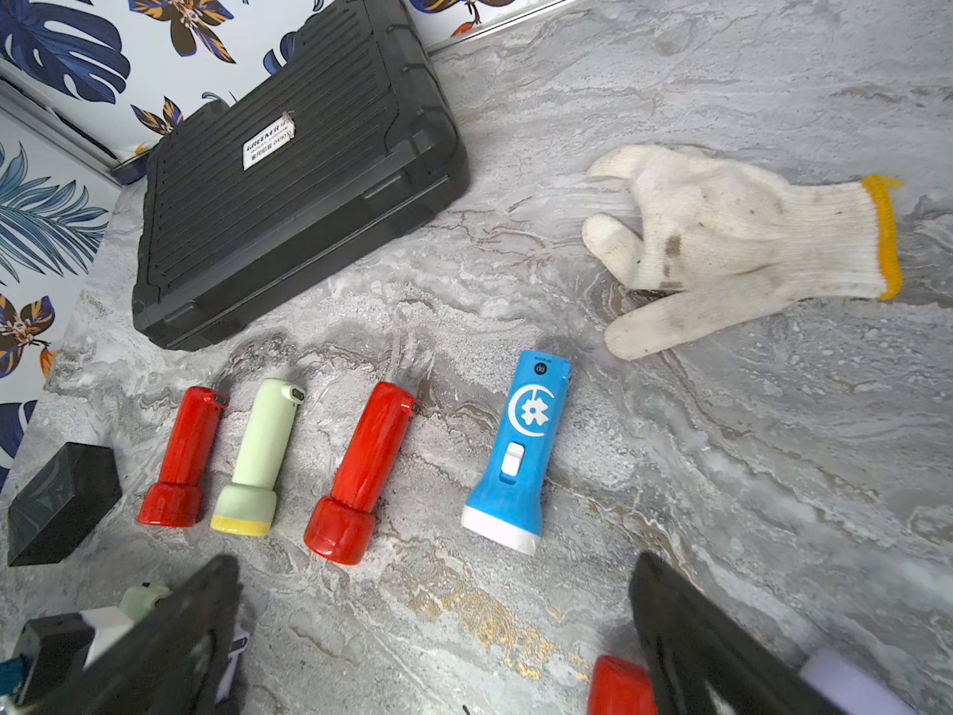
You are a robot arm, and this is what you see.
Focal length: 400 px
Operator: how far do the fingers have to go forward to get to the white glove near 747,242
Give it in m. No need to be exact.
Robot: About 0.19 metres
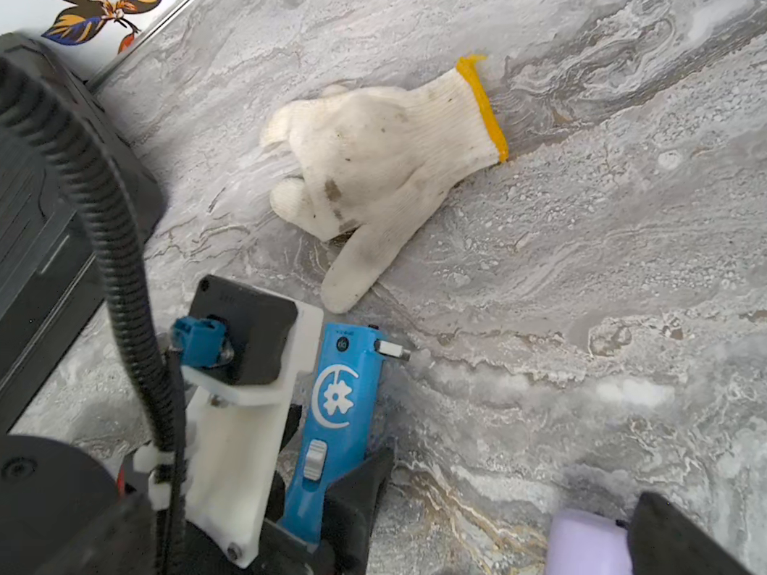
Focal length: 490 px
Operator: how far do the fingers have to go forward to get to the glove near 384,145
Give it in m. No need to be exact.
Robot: About 0.25 metres
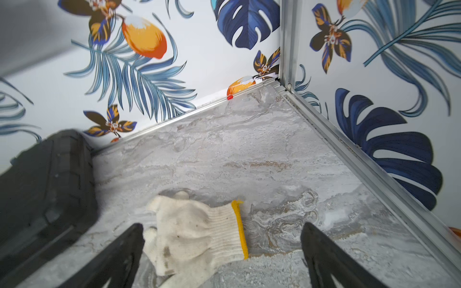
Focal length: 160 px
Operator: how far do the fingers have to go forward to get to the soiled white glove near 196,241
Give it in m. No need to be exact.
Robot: About 0.09 metres
